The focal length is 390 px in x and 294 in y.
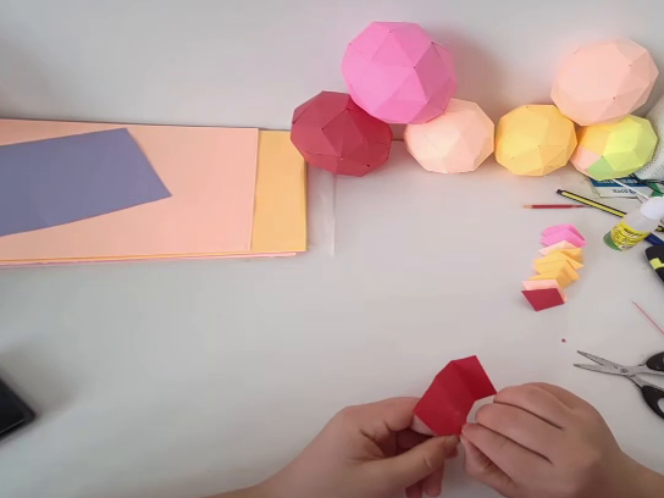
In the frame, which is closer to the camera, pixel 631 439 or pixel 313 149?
pixel 631 439

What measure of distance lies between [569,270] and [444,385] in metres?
0.20

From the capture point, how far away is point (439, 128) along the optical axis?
381mm

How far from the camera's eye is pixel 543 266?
33.5 centimetres

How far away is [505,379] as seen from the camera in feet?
0.90

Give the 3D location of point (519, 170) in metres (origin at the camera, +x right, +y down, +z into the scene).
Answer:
(0.200, -0.116, 0.399)

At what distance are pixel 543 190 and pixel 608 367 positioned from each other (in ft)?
0.90

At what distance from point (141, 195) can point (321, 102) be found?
0.642 feet

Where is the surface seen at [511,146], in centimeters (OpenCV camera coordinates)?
(18.5, -14.5, 39.1)

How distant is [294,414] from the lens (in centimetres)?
28.7

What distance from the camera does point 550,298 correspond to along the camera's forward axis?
1.007 ft

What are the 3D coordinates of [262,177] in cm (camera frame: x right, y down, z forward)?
(-5.9, -9.1, 45.1)

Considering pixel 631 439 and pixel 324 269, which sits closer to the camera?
pixel 631 439

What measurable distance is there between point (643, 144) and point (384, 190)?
0.29 m

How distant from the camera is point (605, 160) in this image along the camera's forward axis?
37.4cm

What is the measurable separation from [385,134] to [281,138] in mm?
133

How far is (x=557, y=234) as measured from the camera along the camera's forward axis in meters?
0.35

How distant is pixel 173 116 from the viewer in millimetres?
507

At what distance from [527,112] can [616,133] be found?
102 mm

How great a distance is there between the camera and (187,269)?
0.39 m
